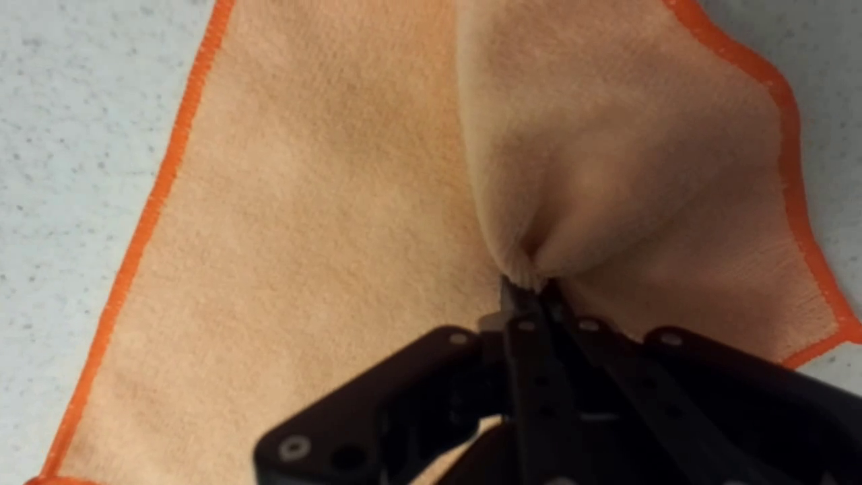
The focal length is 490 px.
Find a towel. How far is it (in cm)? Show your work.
Position in the image: (426, 145)
Endpoints: (131, 242), (814, 242)
Size in the image = 814 - 131 = 683 px
Real size ≈ 22.9 cm
Depth = focal length × real size / size in the image = 490 × 22.9 / 683 = 16.4 cm
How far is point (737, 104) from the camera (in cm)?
15.0
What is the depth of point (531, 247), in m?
0.16
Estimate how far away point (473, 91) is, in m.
0.15
